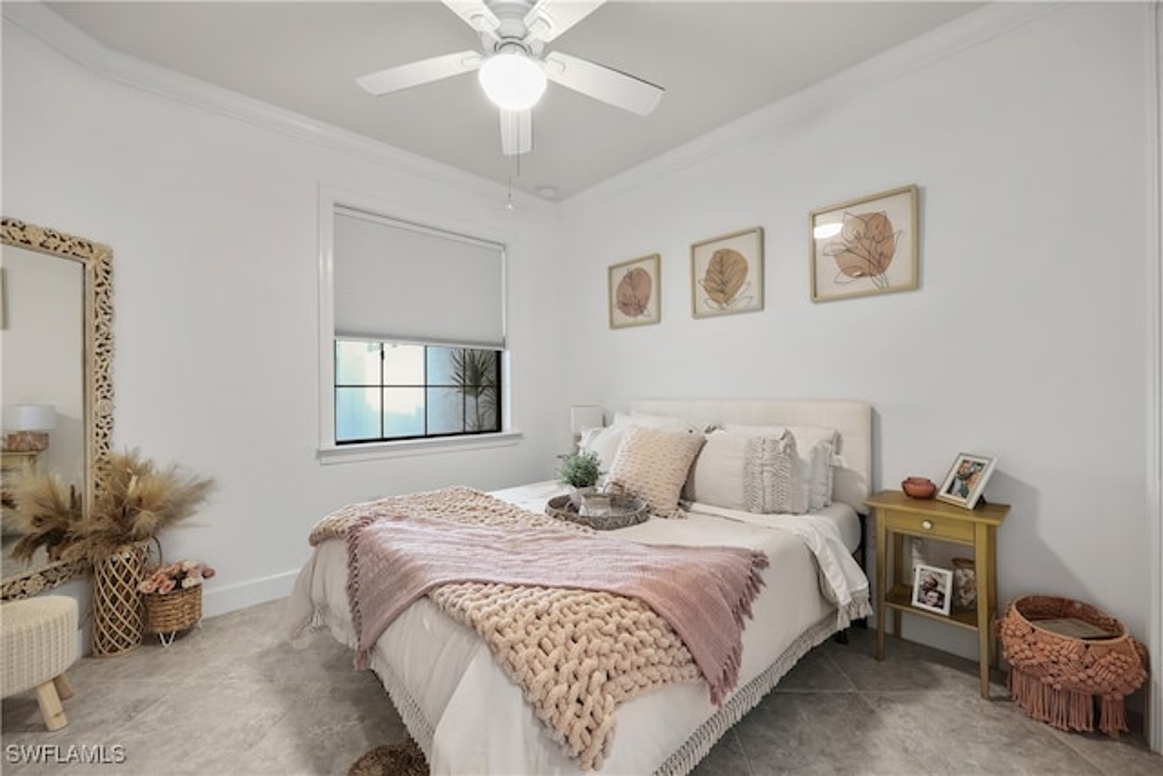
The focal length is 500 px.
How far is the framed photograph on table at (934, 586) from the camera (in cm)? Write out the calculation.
Endpoints: (932, 565), (933, 612)
Real size ≈ 19.8 cm
Size in the image = √((933 − 932)² + (612 − 565)²) = 47 px
Distance from the camera = focal length × real size / size in the image = 500 × 19.8 / 47 = 210.6 cm
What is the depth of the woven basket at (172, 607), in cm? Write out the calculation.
Endpoints: (143, 609), (202, 609)
Real size ≈ 27.3 cm
Size in the image = 202 − 143 = 59 px
Distance from the camera = focal length × real size / size in the image = 500 × 27.3 / 59 = 231.4 cm
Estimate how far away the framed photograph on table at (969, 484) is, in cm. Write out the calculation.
Endpoints: (977, 455), (955, 505)
Real size ≈ 23.0 cm
Size in the image = √((977 − 955)² + (505 − 455)²) = 55 px
Distance from the camera = focal length × real size / size in the image = 500 × 23.0 / 55 = 209.1 cm
